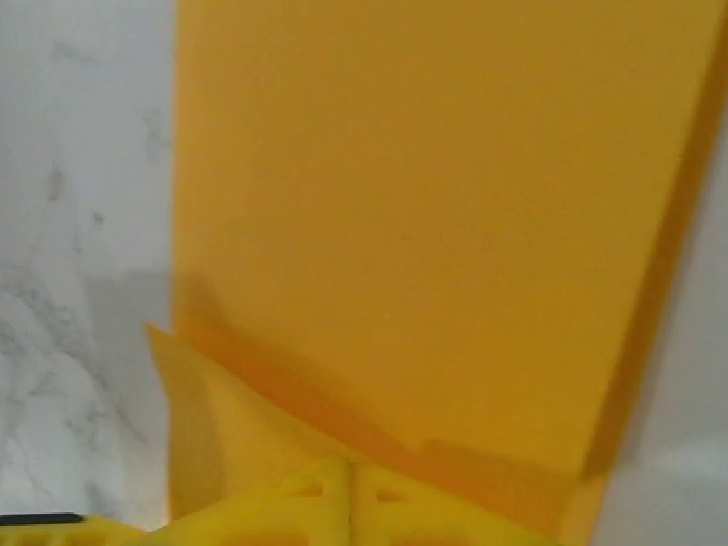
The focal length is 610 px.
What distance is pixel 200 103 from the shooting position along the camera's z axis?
0.403 ft

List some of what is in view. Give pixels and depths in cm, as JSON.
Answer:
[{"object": "paper", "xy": [440, 148], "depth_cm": 8.8}]

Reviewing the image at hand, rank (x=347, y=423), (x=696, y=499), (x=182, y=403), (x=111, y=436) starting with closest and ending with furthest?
1. (x=696, y=499)
2. (x=347, y=423)
3. (x=182, y=403)
4. (x=111, y=436)

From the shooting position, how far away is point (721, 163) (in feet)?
0.217

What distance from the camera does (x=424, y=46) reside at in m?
0.087

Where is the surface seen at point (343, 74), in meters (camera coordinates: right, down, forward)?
(-0.003, -0.032, 0.097)

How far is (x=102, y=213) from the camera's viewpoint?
158 mm

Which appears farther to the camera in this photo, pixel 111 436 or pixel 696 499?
pixel 111 436

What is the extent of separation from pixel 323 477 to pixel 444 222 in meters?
0.040

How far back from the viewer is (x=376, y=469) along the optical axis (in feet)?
0.284

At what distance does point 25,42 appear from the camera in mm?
172

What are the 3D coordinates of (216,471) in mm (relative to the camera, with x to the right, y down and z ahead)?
(-34, 45, 138)

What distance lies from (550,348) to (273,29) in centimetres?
7.1

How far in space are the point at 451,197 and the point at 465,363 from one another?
25 mm

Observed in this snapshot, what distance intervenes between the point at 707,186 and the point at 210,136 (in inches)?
3.57

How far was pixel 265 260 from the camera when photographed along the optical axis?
117 mm

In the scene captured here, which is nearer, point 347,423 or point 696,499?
point 696,499

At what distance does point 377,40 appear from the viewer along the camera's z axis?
3.62 inches
